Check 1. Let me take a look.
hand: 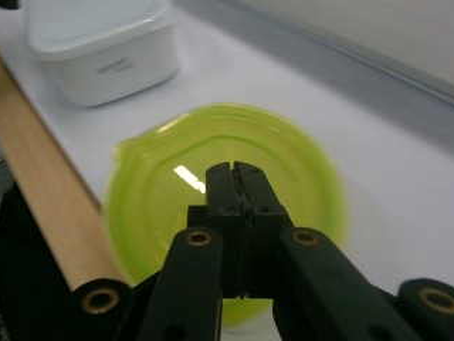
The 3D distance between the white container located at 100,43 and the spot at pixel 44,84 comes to 11.4 centimetres.
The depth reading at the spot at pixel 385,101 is 24.6 centimetres.
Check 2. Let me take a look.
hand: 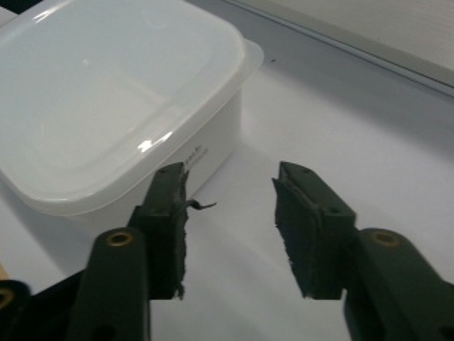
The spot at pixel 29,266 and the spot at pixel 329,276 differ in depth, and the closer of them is the spot at pixel 329,276.
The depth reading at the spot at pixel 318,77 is 20.6 centimetres.
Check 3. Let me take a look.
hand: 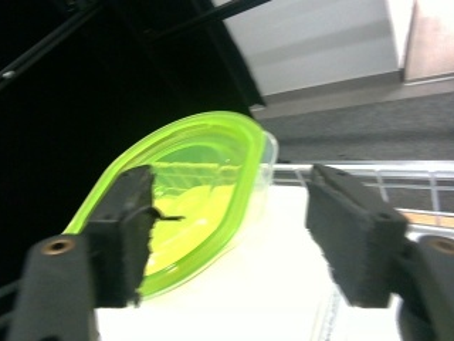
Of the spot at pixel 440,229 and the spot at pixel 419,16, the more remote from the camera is the spot at pixel 419,16.
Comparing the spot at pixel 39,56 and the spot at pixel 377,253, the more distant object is the spot at pixel 39,56.
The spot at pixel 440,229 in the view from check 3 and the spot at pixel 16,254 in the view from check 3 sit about 115.2 centimetres from each other.
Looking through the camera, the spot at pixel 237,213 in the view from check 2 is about 16.3 centimetres away.
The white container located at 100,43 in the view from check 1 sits 21.7 centimetres from the camera.
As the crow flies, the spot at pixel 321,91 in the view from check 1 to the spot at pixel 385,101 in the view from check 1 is 4.8 centimetres.
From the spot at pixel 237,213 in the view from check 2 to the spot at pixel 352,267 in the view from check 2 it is 9.6 centimetres.
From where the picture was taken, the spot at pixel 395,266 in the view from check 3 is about 7.3 centimetres away.
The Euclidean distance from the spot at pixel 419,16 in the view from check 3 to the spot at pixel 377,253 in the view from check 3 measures 226.3 centimetres.
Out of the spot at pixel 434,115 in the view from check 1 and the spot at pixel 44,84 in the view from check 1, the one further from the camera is the spot at pixel 44,84 in the view from check 1.
